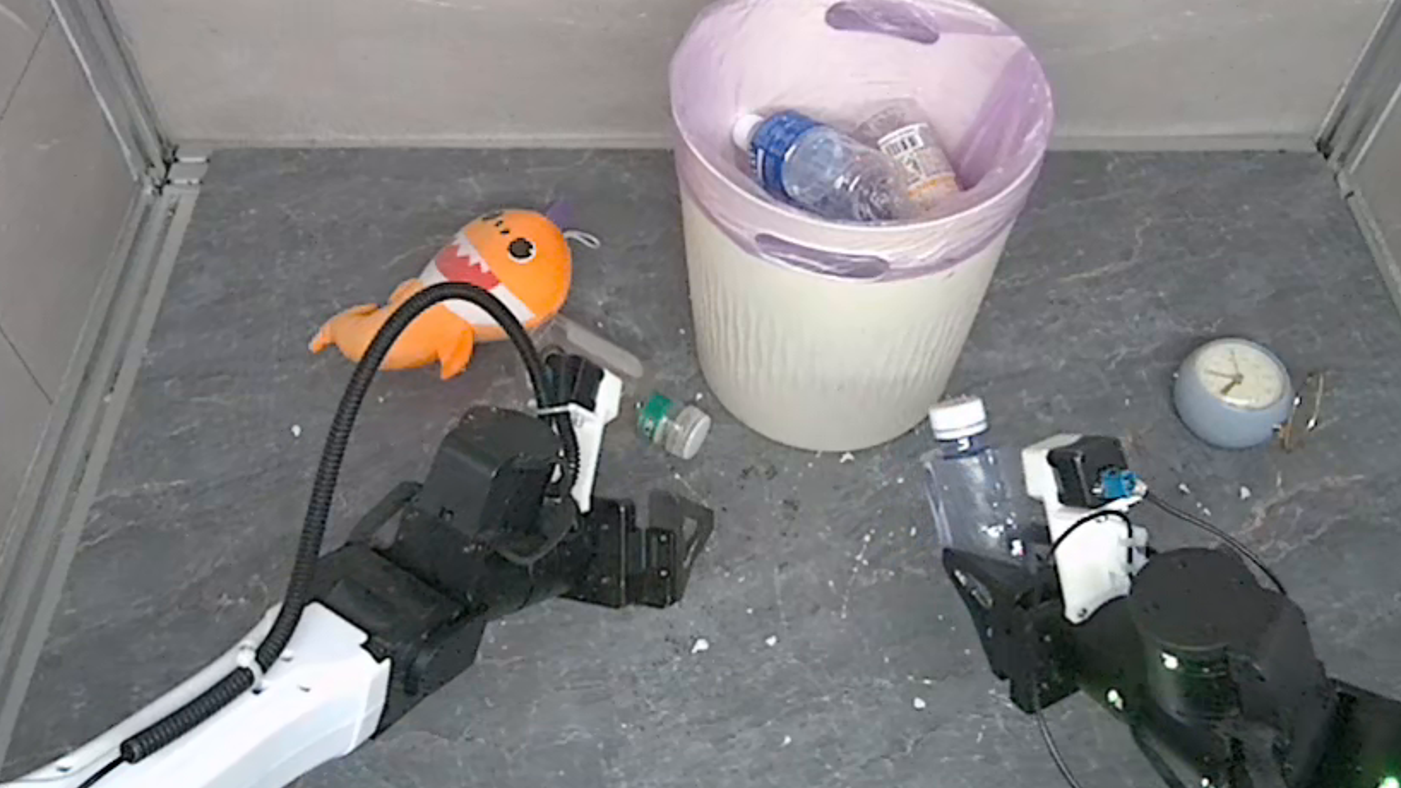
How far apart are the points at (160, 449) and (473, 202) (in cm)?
35.1
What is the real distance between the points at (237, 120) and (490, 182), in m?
0.273
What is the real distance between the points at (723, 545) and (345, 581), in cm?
40.7
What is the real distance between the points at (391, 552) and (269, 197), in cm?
62.7
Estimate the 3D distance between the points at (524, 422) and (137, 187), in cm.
76.8
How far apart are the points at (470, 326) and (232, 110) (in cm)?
39.7
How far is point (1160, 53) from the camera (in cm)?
118.2
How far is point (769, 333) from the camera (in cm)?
89.0
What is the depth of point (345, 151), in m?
1.228
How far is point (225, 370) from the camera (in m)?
1.078
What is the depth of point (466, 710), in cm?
88.4
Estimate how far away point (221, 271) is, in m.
1.140
